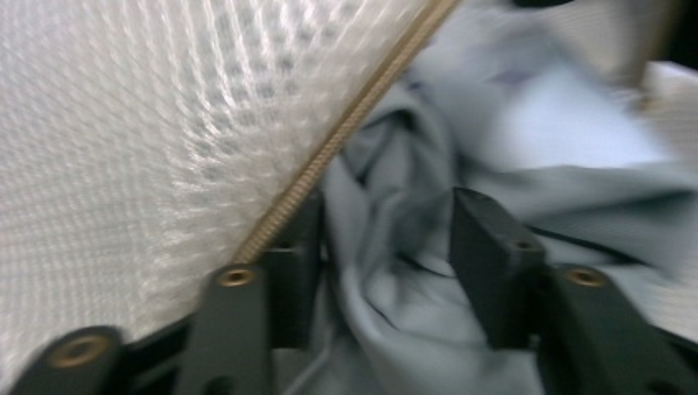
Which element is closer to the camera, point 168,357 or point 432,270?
point 168,357

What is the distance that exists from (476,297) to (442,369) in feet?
0.09

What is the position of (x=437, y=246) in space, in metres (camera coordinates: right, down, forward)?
(0.029, 0.016, 0.119)

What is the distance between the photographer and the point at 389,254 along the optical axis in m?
0.12

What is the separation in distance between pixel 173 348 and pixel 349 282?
50 millimetres

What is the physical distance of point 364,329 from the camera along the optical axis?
97 mm

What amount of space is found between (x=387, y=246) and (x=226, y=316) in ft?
0.22

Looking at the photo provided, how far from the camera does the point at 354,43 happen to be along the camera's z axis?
0.258 ft

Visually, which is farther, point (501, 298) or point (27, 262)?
point (27, 262)

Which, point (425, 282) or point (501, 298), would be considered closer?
point (501, 298)

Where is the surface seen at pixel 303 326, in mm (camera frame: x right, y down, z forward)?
(-10, 28, 77)

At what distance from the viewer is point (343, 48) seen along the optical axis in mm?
79

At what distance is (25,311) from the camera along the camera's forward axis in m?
0.13

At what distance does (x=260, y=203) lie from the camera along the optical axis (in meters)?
0.09

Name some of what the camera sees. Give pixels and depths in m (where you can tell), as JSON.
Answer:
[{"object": "mesh", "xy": [148, 148]}, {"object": "blue cloth", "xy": [395, 288], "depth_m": 0.111}]

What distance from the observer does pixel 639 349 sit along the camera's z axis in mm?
51

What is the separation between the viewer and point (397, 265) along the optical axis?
0.390ft
